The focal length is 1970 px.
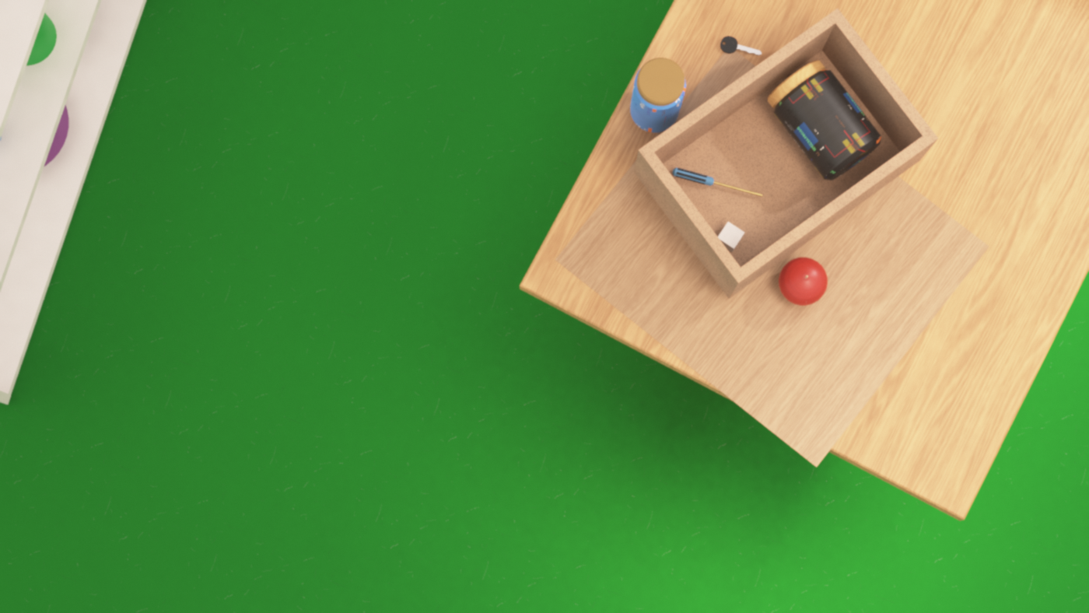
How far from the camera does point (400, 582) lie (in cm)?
318.6

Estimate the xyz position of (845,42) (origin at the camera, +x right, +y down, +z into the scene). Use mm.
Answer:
(366, -322, 2401)

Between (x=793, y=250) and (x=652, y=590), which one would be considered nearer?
(x=793, y=250)

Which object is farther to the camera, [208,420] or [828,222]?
[208,420]

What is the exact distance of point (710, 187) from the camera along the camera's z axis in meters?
2.48

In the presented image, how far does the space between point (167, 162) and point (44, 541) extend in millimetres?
653

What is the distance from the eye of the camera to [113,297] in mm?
3257

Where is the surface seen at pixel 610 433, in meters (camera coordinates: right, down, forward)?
(0.108, 0.208, 3.223)

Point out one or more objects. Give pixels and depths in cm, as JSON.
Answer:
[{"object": "jar", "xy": [824, 120], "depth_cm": 240.0}, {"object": "key", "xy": [735, 46], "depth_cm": 250.3}]

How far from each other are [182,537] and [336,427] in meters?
0.30

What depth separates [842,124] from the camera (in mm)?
2398

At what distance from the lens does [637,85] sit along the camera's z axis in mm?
2360

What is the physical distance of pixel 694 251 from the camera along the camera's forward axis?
246.2cm

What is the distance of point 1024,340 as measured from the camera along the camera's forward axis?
8.038 ft

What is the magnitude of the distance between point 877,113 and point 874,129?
54 mm

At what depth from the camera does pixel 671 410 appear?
322.9 cm

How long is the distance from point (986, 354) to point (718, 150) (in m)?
0.42
